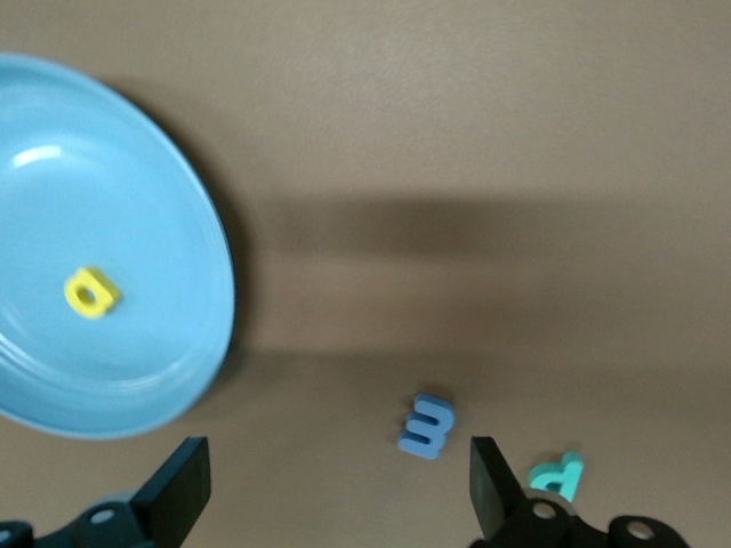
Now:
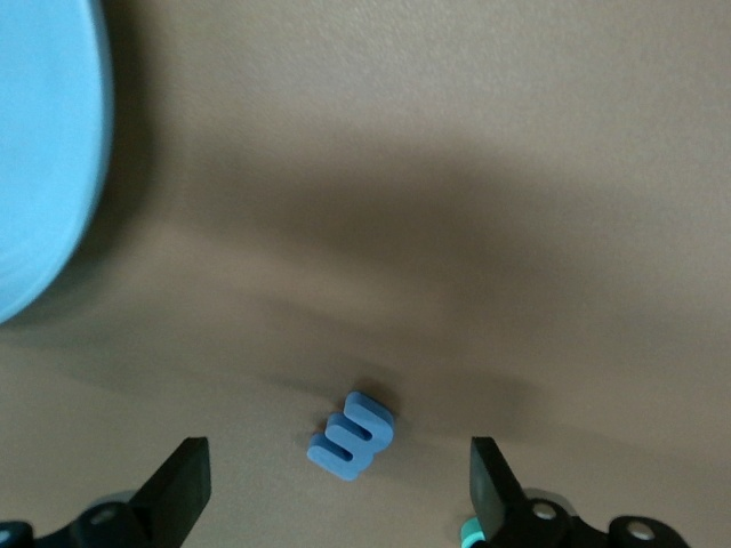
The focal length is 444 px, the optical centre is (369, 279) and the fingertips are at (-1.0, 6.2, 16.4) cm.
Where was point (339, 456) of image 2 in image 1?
[421, 442]
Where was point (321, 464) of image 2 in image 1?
[410, 451]
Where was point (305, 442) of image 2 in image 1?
[395, 439]
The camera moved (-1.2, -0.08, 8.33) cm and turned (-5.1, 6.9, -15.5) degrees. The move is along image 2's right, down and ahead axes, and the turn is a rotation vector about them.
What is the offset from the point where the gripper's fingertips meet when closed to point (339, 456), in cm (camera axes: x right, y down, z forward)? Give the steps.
Same point in image 1: (421, 442)
Lens distortion: small
Without the rotation = (421, 442) rotated by (5.1, -6.9, 15.5) degrees = (328, 399)
Parallax in y = 399 − 456 = -57 px
Pixels from centre = 399 − 279 = 120 px
Depth = (focal length × move down − pixels from centre × move ahead) ÷ parallax = (444 × (-0.08) − 120 × 8.33) ÷ (-57) = (-35.52 − 999.6) ÷ (-57) = -1035.12 ÷ (-57) = 18.2 cm
Right of the camera = (x − centre x) × depth ÷ focal length = (339 − 369) × 18.2 ÷ 444 = -1.2 cm
Down from the camera = (y − centre y) × depth ÷ focal length = (456 − 279) × 18.2 ÷ 444 = 7.3 cm
From the fingertips = (right, down, depth) − fingertips = (-1.2, 7.3, 18.2) − (-1.0, 6.2, 16.4) = (-0.2, 1.1, 1.8) cm
Between the fingers? no
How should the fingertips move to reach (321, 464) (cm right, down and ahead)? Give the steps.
Same point in image 1: (410, 451)
Lens distortion: small
Without the rotation = (410, 451) rotated by (5.1, -6.9, 15.5) degrees = (316, 405)
Parallax in y = 405 − 464 = -59 px
Pixels from centre = 405 − 279 = 126 px
Depth = (focal length × move down − pixels from centre × move ahead) ÷ parallax = (444 × (-0.08) − 126 × 8.33) ÷ (-59) = (-35.52 − 1049.58) ÷ (-59) = -1085.1 ÷ (-59) = 18.4 cm
Right of the camera = (x − centre x) × depth ÷ focal length = (321 − 369) × 18.4 ÷ 444 = -2.0 cm
Down from the camera = (y − centre y) × depth ÷ focal length = (464 − 279) × 18.4 ÷ 444 = 7.7 cm
From the fingertips = (right, down, depth) − fingertips = (-2.0, 7.7, 18.4) − (-1.0, 6.2, 16.4) = (-1.0, 1.5, 2.0) cm
Between the fingers? no
